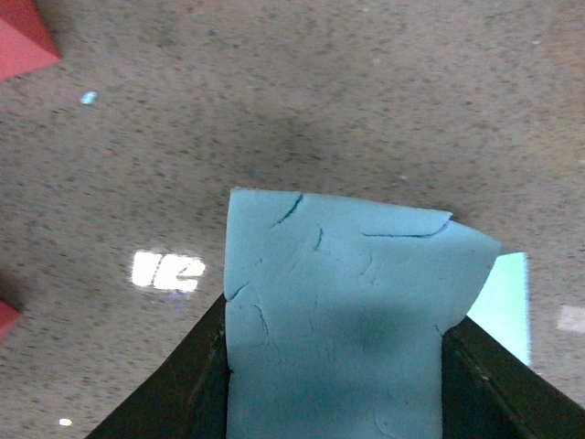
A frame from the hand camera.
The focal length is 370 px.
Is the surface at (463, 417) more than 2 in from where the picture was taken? yes
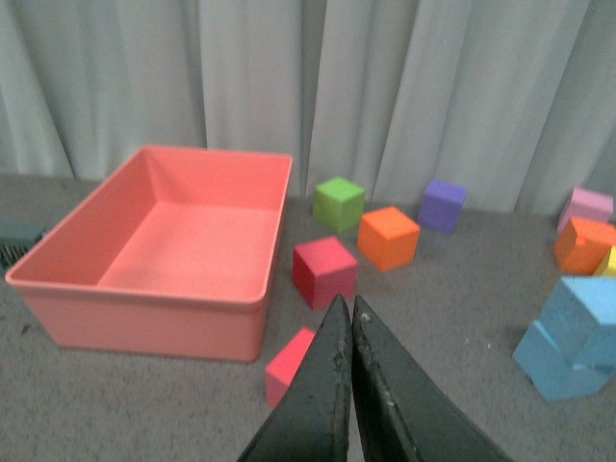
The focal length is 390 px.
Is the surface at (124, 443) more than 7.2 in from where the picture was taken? yes
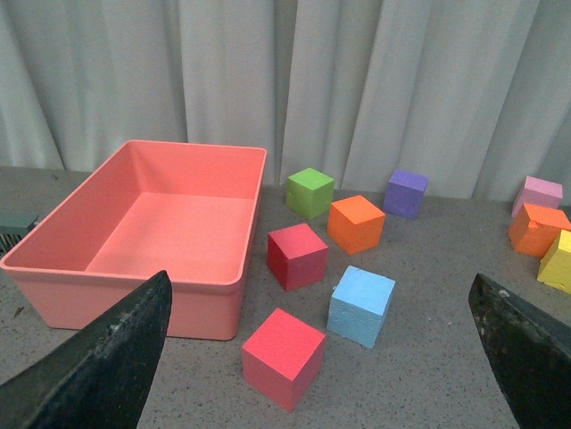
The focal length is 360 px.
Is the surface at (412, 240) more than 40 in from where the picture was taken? no
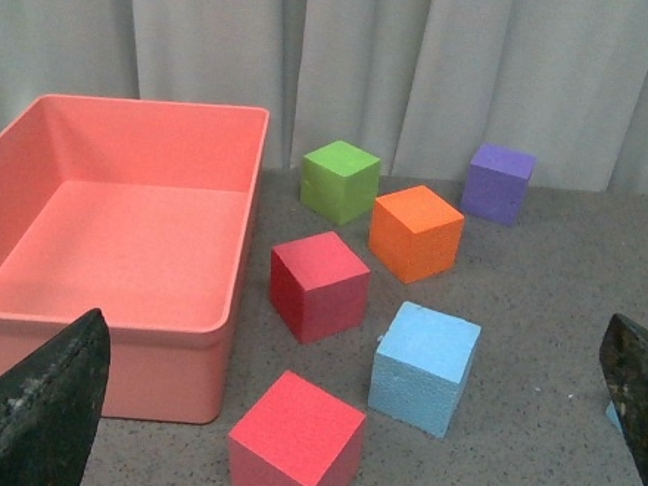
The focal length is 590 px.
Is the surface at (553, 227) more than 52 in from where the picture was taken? no
